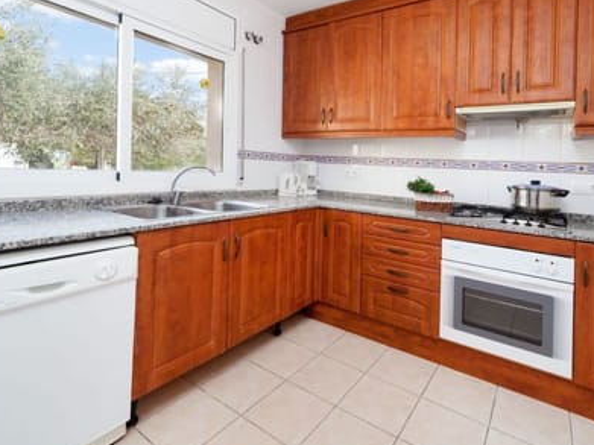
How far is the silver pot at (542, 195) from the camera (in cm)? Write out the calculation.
Edges: (506, 190), (570, 192)
True size ≈ 34.9 cm
Size in the image = √((570 - 506)² + (192 - 190)²) = 64 px
Focal length ≈ 350 px
Distance from the camera = focal length × true size / size in the image = 350 × 34.9 / 64 = 190.9 cm
